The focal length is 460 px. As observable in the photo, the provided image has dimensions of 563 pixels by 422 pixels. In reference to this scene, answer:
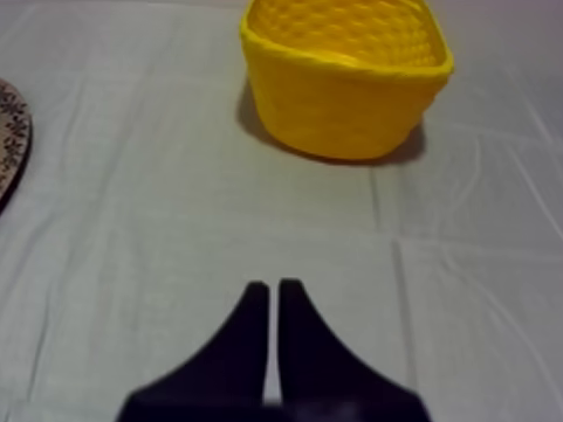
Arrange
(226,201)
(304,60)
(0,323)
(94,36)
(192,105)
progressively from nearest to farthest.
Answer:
(0,323), (304,60), (226,201), (192,105), (94,36)

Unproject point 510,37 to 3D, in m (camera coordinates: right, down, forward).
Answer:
(0.353, -0.269, 0.603)

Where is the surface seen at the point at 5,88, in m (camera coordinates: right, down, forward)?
(-0.291, -0.129, 0.403)

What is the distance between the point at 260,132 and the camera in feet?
1.372

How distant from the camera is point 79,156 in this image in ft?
1.210

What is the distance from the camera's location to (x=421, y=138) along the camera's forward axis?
44.9 cm

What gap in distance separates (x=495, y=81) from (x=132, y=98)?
0.478m

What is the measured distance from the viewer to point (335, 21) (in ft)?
1.551

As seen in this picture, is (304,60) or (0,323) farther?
(304,60)

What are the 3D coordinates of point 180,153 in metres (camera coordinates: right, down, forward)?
(-0.087, -0.049, 0.385)

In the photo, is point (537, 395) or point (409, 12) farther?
point (409, 12)

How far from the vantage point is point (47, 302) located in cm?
27.4

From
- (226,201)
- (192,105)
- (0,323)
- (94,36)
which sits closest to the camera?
(0,323)

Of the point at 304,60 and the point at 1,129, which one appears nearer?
the point at 304,60

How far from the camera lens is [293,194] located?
0.370 meters

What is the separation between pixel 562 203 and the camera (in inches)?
16.34

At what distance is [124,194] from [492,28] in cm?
57.4

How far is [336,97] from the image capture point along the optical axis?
0.339 metres

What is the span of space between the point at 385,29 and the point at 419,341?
336mm

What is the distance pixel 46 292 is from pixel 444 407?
0.276 m

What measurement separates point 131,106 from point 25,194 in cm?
14.1

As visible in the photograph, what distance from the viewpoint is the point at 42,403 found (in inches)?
8.98

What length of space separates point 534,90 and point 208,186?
1.655 ft
